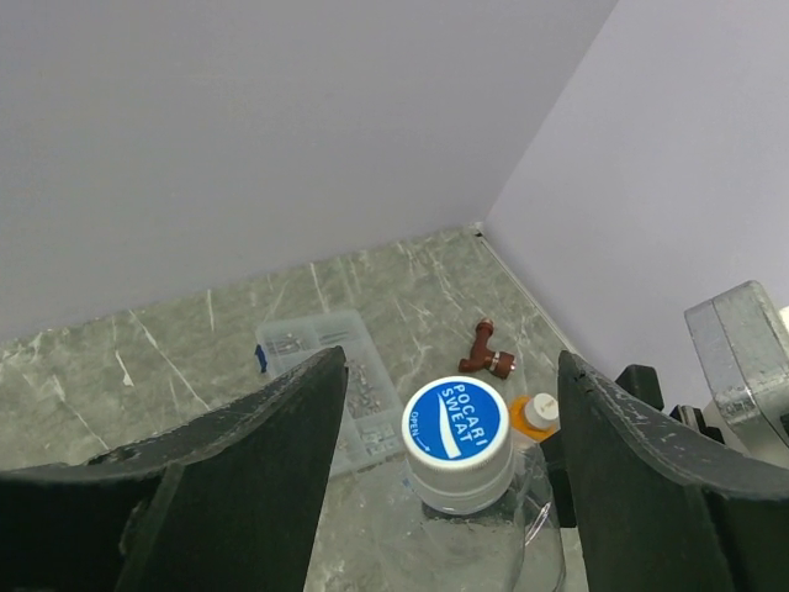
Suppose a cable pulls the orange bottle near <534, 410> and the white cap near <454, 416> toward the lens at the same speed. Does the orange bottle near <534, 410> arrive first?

no

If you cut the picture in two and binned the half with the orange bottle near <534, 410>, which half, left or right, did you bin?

right

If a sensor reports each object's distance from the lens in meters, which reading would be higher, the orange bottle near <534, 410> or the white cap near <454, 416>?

the orange bottle

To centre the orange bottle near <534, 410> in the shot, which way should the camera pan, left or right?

right

